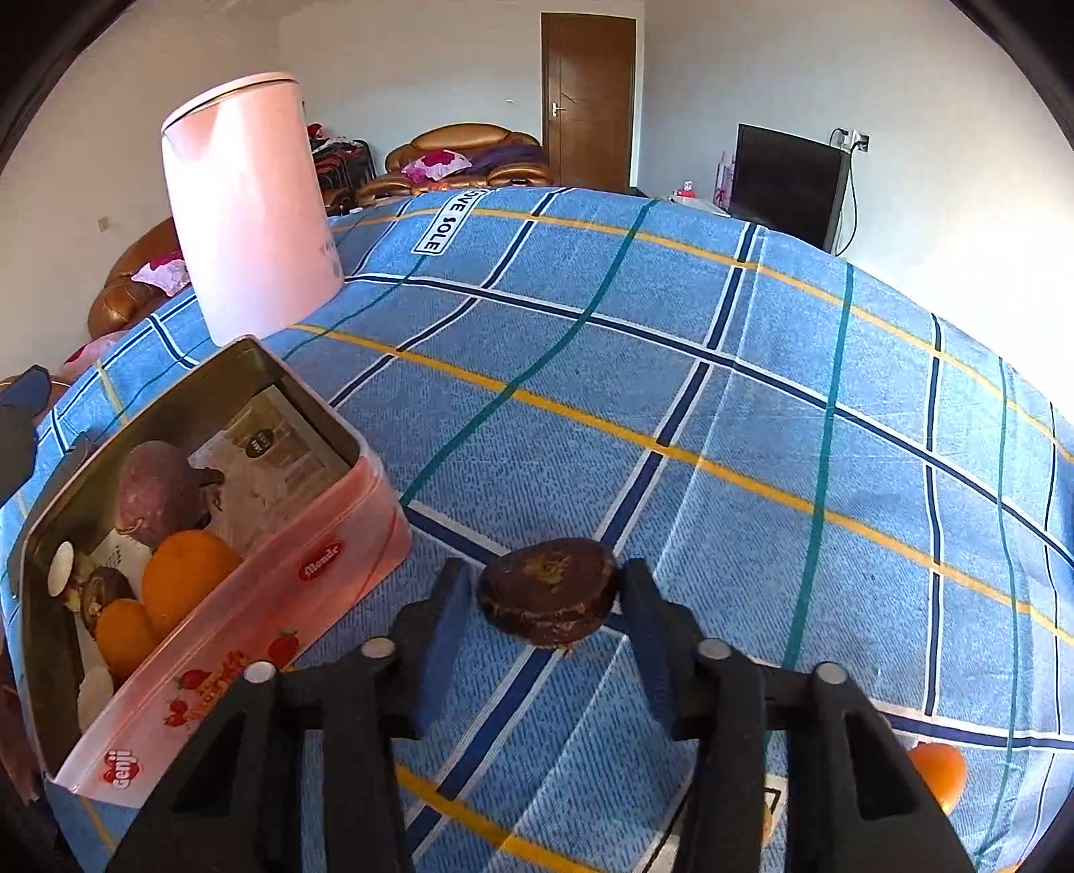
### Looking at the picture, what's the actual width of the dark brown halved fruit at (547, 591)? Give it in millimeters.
40

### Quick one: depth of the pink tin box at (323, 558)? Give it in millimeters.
107

